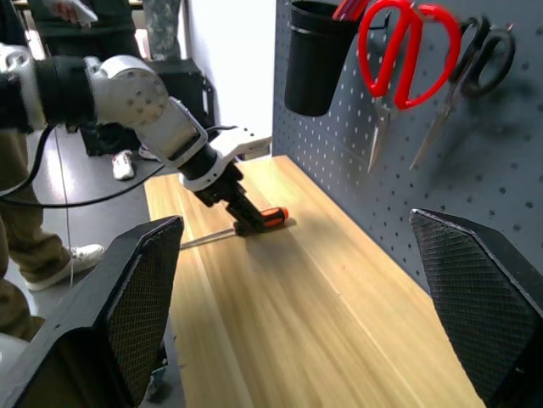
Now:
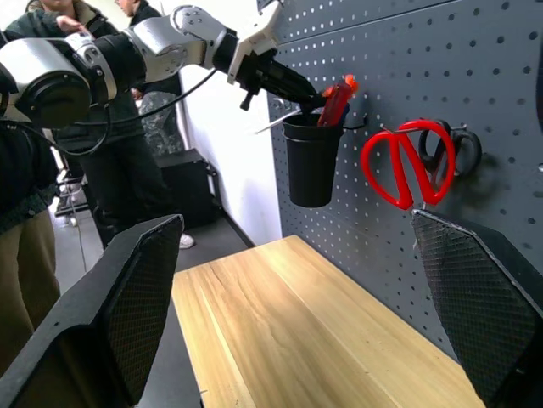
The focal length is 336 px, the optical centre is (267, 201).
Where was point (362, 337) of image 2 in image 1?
[340, 262]
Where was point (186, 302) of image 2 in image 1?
[162, 208]
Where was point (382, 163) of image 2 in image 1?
[395, 75]
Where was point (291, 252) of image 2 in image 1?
[279, 173]
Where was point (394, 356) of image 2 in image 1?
[368, 283]
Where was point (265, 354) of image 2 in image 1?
[238, 266]
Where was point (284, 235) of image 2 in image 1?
[274, 155]
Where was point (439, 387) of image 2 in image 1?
[409, 315]
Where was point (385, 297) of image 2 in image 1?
[370, 226]
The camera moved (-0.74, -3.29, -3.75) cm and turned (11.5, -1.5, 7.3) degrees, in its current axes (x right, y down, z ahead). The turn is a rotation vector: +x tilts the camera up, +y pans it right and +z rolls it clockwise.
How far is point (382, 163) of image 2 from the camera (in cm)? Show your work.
Same point in image 1: (395, 75)
Lens distortion: small
Corrected for the turn = (395, 75) rotated by (-11.5, 1.5, -7.3) degrees = (385, 132)
Disparity in y = 132 - 163 = -31 px
Pixels from centre = 132 - 201 = -69 px
Depth = (focal length · move down - pixels from centre · move ahead) / disparity = (336 · (-3.29) - (-69) · (-3.75)) / (-31) = (-1105.44 - 258.75) / (-31) = -1364.19 / (-31) = 44.0 cm
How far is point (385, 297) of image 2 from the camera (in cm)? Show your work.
Same point in image 1: (370, 226)
Lens distortion: small
Corrected for the turn = (370, 226) rotated by (-11.5, 1.5, -7.3) degrees = (390, 281)
Disparity in y = 281 - 297 = -16 px
Pixels from centre = 281 - 201 = 80 px
Depth = (focal length · move down - pixels from centre · move ahead) / disparity = (336 · (-3.29) - 80 · (-3.75)) / (-16) = (-1105.44 - (-300)) / (-16) = -805.44 / (-16) = 50.3 cm
